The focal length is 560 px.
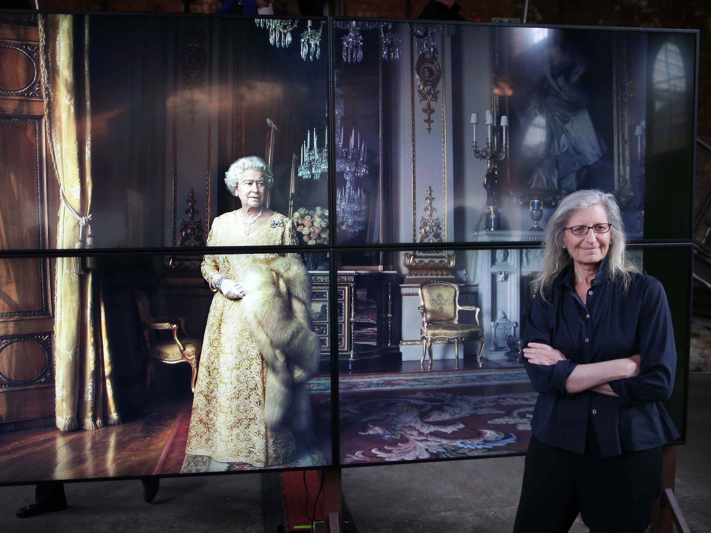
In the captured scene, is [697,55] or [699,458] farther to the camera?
[699,458]

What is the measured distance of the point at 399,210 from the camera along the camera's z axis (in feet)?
7.60

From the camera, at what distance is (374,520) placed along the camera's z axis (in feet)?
10.1

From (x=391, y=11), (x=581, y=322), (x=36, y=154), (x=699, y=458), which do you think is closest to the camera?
(x=581, y=322)

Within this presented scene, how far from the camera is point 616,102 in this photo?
2455 millimetres

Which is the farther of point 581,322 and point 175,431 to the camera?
point 175,431

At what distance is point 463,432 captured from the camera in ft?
7.92

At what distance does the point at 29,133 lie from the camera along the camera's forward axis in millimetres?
2174

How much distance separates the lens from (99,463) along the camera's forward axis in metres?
2.27

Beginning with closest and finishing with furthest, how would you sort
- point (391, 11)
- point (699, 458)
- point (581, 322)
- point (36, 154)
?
point (581, 322)
point (36, 154)
point (699, 458)
point (391, 11)

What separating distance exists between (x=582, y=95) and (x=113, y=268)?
2075mm

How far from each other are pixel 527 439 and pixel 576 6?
494 centimetres

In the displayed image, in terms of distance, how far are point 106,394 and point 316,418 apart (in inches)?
33.3

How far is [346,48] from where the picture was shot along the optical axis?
227 centimetres

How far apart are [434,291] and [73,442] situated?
1.58 meters

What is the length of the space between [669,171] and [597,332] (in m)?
1.26

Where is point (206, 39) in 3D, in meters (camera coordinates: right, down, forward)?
(-0.58, -0.88, 2.20)

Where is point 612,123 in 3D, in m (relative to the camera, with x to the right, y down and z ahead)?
(1.13, -0.63, 2.46)

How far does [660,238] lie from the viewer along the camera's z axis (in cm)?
252

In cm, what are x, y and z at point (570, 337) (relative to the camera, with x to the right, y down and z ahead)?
(65, 21, 168)

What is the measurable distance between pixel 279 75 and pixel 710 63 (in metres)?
5.53

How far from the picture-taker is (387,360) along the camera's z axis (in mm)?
2361

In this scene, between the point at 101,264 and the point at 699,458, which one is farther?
the point at 699,458
